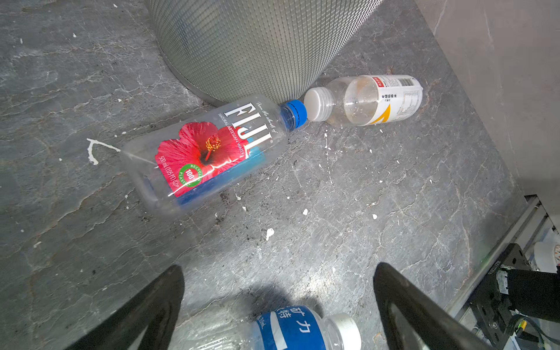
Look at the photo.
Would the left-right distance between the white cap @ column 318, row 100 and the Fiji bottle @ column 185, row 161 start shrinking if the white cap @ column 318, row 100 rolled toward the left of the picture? Yes
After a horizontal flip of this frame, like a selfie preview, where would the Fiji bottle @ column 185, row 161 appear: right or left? Right
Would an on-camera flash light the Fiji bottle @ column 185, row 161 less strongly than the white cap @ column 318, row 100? No
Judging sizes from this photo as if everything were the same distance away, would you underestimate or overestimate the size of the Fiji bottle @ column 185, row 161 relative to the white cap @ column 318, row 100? Overestimate
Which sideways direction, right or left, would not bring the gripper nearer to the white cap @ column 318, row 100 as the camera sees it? Left
